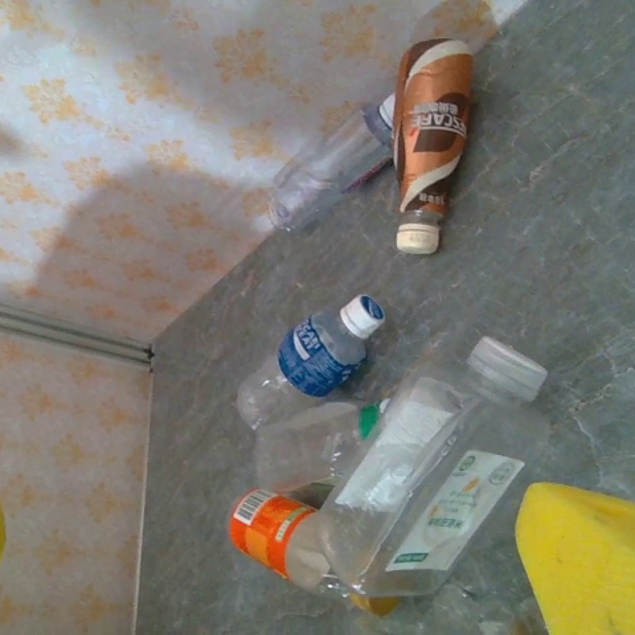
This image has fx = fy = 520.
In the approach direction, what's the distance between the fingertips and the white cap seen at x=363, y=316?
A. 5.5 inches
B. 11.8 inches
B
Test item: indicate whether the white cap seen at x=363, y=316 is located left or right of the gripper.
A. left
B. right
B
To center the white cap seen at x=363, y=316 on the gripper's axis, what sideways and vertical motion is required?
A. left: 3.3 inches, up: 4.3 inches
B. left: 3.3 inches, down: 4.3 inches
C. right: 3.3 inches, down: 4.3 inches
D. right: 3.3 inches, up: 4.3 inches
C
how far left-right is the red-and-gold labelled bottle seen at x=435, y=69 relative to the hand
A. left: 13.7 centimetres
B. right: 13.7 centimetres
B
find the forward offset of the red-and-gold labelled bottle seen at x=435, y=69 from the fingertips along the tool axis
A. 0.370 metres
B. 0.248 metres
A
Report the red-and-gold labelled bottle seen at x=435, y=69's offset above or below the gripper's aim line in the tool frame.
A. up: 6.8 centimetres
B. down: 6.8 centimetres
A
